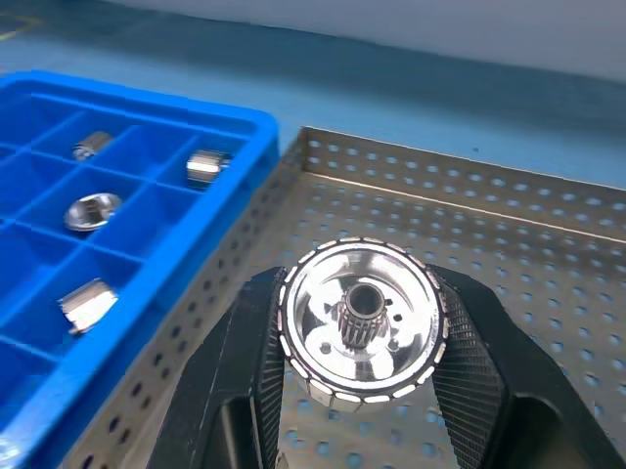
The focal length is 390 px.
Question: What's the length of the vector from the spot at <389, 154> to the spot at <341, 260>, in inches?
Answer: My estimate is 8.8in.

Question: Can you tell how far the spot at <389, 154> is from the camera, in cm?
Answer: It's 29.8cm away.

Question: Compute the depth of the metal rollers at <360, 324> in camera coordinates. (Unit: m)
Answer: Its depth is about 0.078m.

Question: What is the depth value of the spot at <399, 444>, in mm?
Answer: Looks like 190mm.

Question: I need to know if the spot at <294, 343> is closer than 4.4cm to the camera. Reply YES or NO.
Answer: NO

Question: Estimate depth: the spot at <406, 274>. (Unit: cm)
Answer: Maybe 8.9cm.

